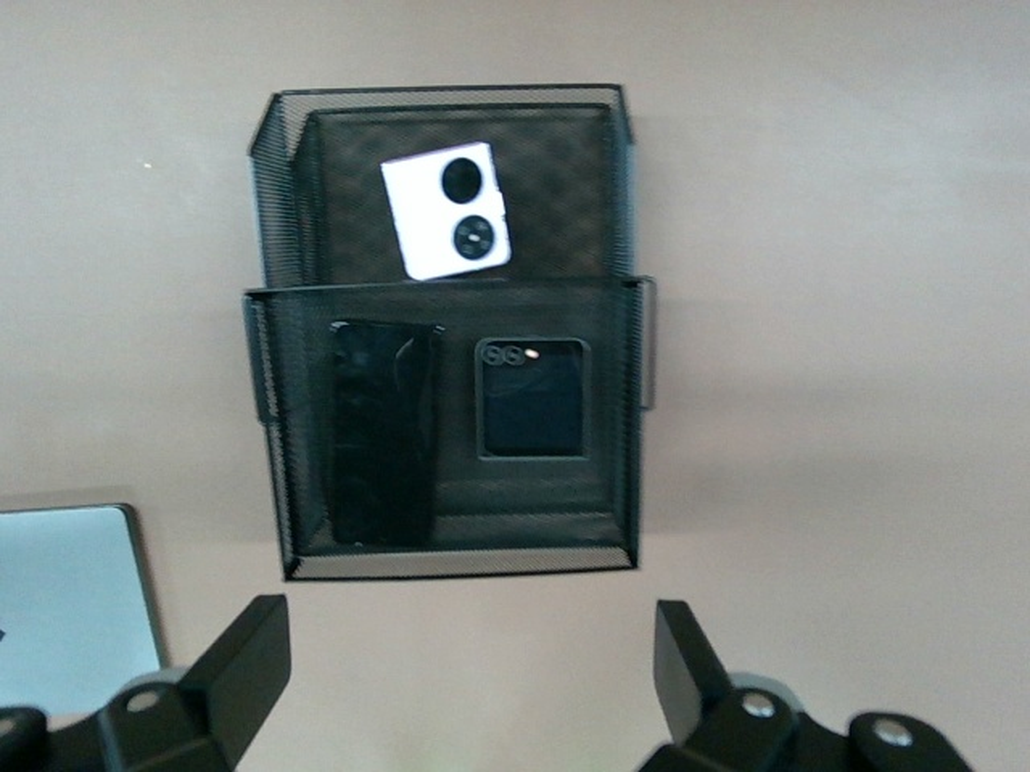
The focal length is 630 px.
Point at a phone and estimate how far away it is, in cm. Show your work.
Pixel: (531, 378)
Edge pixels: (532, 338), (532, 459)
Size in the image = 459 - 338 = 121 px
Actual size ≈ 8.1 cm
Distance from the camera = focal length × actual size / size in the image = 630 × 8.1 / 121 = 42.2 cm
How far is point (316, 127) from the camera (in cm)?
49.8
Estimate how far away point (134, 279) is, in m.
0.525
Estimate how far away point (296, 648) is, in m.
0.606
